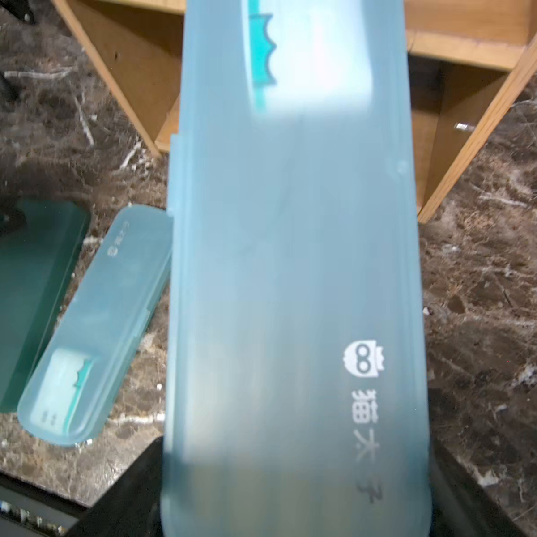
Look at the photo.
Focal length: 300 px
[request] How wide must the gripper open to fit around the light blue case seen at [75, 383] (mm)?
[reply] The width across the light blue case seen at [75, 383] works out to 76 millimetres.
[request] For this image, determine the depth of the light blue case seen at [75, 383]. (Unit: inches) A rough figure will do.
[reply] From the viewpoint of this photo, the light blue case seen at [75, 383] is 10 inches away.
